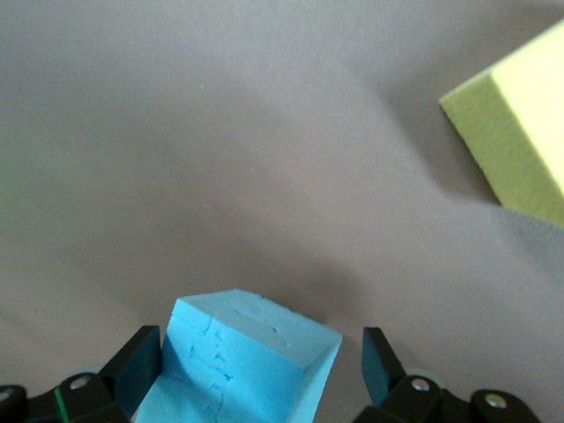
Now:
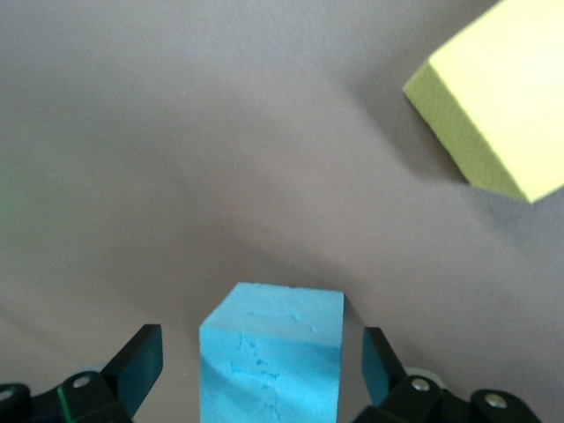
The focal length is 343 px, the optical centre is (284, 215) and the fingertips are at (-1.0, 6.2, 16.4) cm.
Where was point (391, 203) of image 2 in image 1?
[416, 219]
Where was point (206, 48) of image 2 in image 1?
[230, 40]
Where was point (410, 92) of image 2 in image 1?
[449, 105]
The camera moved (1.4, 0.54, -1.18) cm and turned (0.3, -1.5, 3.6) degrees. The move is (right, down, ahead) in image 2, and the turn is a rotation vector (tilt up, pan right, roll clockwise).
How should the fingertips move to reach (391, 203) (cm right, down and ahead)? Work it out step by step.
In image 1: (416, 219)
Lens distortion: small
Corrected for the turn = (416, 219) rotated by (-0.3, 1.5, -3.6) degrees = (426, 212)
Shift in x = 426 - 391 = 35 px
Pixels from centre = 426 - 284 = 142 px
Depth = (focal length * move right - pixels from centre * move ahead) / shift = (343 * 1.4 - 142 * (-1.18)) / 35 = (480.2 - (-167.56)) / 35 = 647.76 / 35 = 18.5 cm
Right of the camera = (x - centre x) * depth / focal length = (391 - 284) * 18.5 / 343 = 5.8 cm
Down from the camera = (y - centre y) * depth / focal length = (203 - 215) * 18.5 / 343 = -0.6 cm
From the fingertips = (right, down, depth) - fingertips = (5.8, -0.6, 18.5) - (-1.0, 6.2, 16.4) = (6.8, -6.8, 2.1) cm
Between the fingers? no
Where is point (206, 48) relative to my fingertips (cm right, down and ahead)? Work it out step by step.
In image 1: (230, 40)
Lens distortion: small
Corrected for the turn = (230, 40) rotated by (-0.3, 1.5, -3.6) degrees = (229, 46)
Shift in x = 229 - 206 = 23 px
Pixels from centre = 229 - 284 = -55 px
Depth = (focal length * move right - pixels from centre * move ahead) / shift = (343 * 1.4 - (-55) * (-1.18)) / 23 = (480.2 - 64.9) / 23 = 415.3 / 23 = 18.1 cm
Right of the camera = (x - centre x) * depth / focal length = (206 - 284) * 18.1 / 343 = -4.1 cm
Down from the camera = (y - centre y) * depth / focal length = (48 - 215) * 18.1 / 343 = -8.8 cm
From the fingertips = (right, down, depth) - fingertips = (-4.1, -8.8, 18.1) - (-1.0, 6.2, 16.4) = (-3.1, -15.0, 1.7) cm
Between the fingers? no
